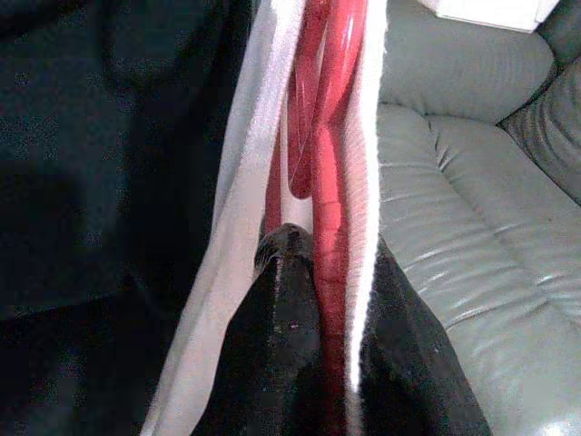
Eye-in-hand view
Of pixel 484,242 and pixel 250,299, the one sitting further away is pixel 484,242.
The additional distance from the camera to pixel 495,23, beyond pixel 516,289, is 30 centimeters.
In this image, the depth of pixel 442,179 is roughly 67 centimeters.
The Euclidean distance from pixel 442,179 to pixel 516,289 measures 24 centimeters.
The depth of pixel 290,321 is 6 centimeters.
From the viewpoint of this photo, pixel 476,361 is 44 centimeters away.
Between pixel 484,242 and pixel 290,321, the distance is 59 centimeters.
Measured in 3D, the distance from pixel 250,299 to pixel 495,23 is 97 centimeters.
